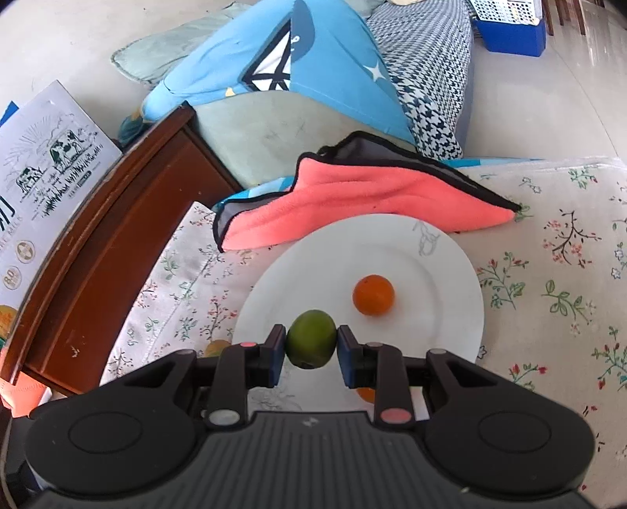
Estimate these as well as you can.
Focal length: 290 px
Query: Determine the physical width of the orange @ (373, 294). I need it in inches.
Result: 1.2in.
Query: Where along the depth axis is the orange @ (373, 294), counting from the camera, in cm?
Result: 19.6cm.
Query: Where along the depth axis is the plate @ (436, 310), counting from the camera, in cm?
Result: 18.6cm.
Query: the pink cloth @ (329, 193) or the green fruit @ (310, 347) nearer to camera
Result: The green fruit.
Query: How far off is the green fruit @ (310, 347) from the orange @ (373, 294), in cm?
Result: 8.3cm.
